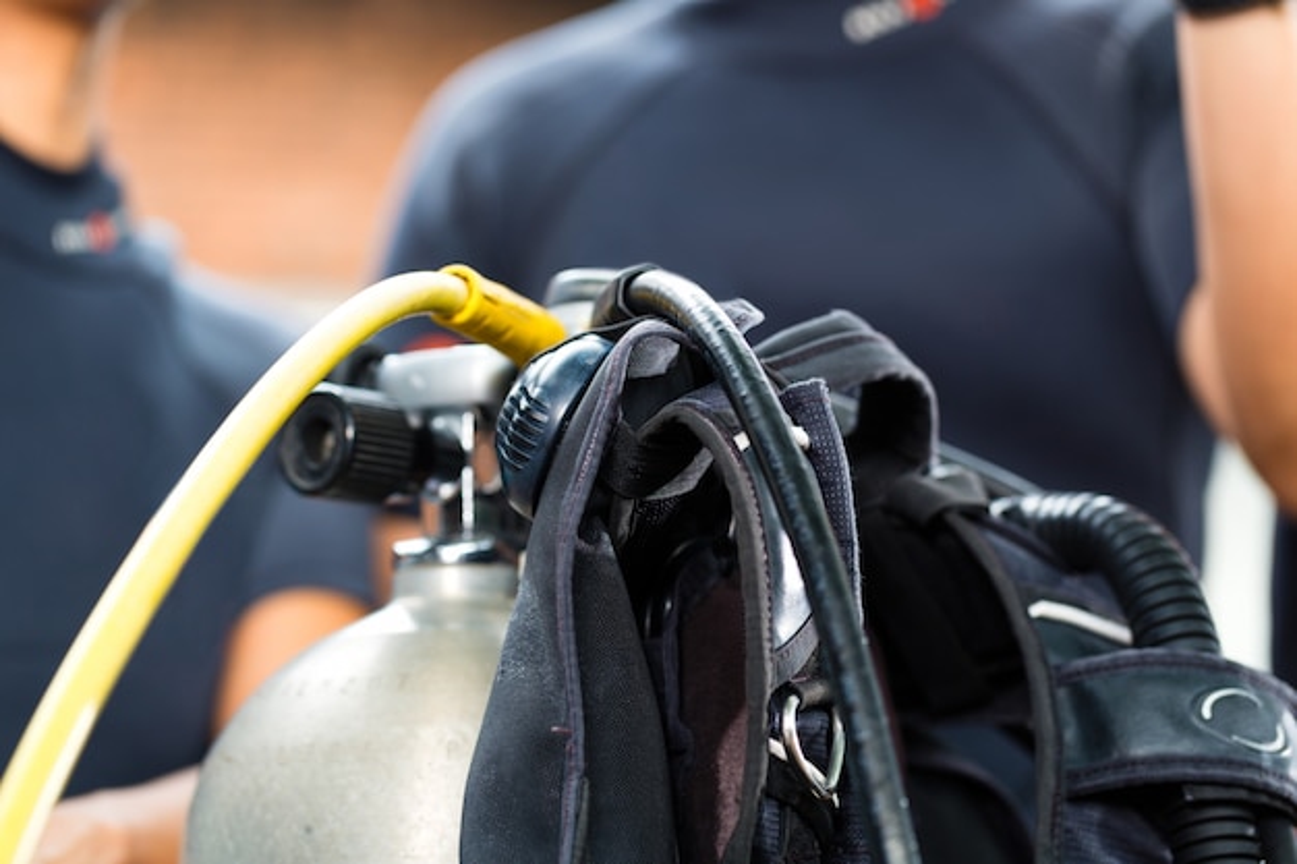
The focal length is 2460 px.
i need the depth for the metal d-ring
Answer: ~0.904 metres
